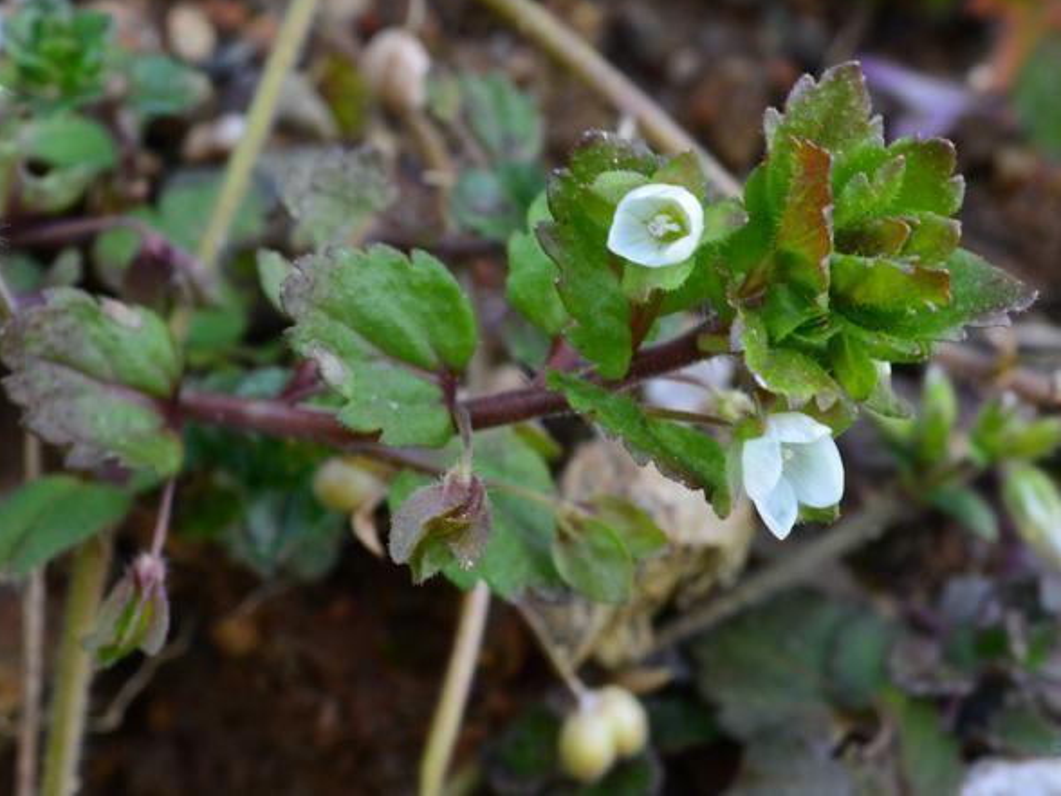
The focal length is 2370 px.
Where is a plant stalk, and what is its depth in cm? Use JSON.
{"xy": [276, 74], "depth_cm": 16.1}
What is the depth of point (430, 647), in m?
0.164
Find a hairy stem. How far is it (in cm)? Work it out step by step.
Pixel: (475, 407)
Edge pixels: (188, 417), (702, 358)
Apparent size = sqrt((702 - 188)^2 + (417 - 358)^2) = 517 px
Physical size ≈ 3.0 cm
Depth = focal length * physical size / apparent size = 2370 * 3.0 / 517 = 13.8 cm
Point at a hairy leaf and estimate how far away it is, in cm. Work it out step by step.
Pixel: (383, 336)
Edge pixels: (325, 253), (450, 434)
Apparent size = sqrt((450 - 325)^2 + (434 - 253)^2) = 220 px
Physical size ≈ 1.2 cm
Depth = focal length * physical size / apparent size = 2370 * 1.2 / 220 = 12.9 cm
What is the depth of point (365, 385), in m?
0.130
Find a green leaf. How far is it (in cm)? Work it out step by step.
Pixel: (590, 249)
Edge pixels: (592, 136), (607, 378)
Apparent size = sqrt((607 - 592)^2 + (378 - 136)^2) = 242 px
Physical size ≈ 1.3 cm
Depth = focal length * physical size / apparent size = 2370 * 1.3 / 242 = 12.7 cm
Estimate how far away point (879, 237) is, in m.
0.118
